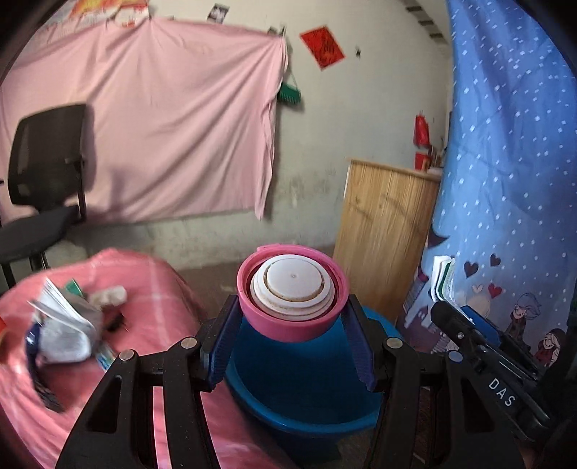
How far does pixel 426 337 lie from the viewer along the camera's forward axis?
1.064 ft

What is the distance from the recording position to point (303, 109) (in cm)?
126.8

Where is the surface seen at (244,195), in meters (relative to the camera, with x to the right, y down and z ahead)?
(-0.264, -0.280, 1.255)

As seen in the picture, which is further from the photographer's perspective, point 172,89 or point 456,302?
point 172,89

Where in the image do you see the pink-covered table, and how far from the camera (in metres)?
(151, 346), 0.171 metres

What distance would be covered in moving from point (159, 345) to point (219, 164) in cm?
108.0

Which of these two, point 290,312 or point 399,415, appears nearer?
point 399,415

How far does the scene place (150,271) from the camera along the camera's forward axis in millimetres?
291

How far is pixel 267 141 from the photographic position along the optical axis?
3.698 feet

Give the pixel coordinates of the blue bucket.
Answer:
(299, 382)

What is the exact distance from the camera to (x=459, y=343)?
0.325 feet

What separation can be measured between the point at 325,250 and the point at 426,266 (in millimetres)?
1446

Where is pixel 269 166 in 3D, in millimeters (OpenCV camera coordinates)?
(-114, -433, 1200)

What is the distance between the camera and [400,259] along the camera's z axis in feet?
1.969

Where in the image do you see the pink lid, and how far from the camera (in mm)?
(292, 288), 106 mm

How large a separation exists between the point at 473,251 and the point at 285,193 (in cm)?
127.2

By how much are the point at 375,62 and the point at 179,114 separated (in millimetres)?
1771

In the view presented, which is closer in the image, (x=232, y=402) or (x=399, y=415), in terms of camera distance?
(x=399, y=415)

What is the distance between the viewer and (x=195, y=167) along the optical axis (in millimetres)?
1015

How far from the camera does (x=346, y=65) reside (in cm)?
128.6
